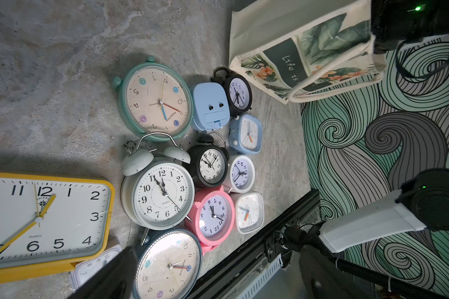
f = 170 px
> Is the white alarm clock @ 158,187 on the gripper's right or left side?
Left.
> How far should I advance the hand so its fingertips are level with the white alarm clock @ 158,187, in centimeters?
16 centimeters.
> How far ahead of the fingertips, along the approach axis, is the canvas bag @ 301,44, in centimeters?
33 centimeters.
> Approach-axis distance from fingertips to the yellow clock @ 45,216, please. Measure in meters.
0.09 meters.
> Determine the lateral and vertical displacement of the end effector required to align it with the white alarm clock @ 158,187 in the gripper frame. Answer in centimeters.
Left 10 centimeters, then down 8 centimeters.
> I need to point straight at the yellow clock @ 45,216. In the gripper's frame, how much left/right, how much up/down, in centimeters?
Left 21 centimeters, then down 7 centimeters.
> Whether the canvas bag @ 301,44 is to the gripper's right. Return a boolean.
True
